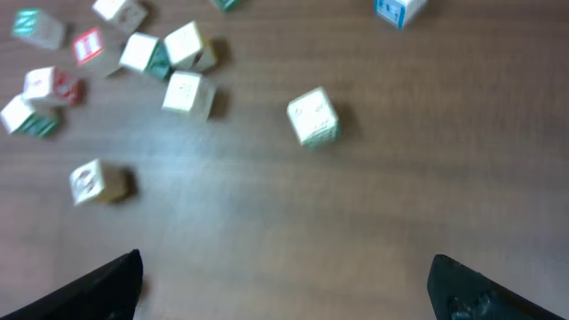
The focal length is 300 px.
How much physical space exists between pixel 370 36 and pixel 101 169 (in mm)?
264

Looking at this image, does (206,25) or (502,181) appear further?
(206,25)

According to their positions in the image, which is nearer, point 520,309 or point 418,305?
point 520,309

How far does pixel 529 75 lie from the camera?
217 mm

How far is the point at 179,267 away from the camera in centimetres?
26.3

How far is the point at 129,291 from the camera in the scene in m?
0.09

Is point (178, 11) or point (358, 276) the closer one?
point (358, 276)

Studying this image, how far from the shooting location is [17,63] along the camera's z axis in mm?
358

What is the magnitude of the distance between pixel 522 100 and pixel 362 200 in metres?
0.14

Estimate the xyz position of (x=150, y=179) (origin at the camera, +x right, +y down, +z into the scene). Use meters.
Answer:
(-0.128, 0.018, 0.284)

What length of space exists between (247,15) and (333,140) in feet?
0.49

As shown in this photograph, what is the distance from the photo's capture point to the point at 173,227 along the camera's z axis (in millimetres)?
270

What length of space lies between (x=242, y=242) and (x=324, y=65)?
6.58 inches

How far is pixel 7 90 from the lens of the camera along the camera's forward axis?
35.4cm

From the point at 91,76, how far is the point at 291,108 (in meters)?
0.24

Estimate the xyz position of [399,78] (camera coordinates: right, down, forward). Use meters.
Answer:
(0.093, -0.066, 0.240)

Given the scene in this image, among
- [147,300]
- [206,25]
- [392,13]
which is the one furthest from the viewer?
[206,25]

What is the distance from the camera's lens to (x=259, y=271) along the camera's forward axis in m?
0.24

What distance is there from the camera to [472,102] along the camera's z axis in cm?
22.4

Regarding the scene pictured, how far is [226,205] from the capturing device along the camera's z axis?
26.1 centimetres

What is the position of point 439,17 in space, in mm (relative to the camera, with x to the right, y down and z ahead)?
(126, -116, 240)

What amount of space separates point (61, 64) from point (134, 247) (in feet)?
0.76

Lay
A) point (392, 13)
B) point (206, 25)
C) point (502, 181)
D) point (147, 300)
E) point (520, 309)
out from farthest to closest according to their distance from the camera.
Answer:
point (206, 25), point (147, 300), point (392, 13), point (502, 181), point (520, 309)
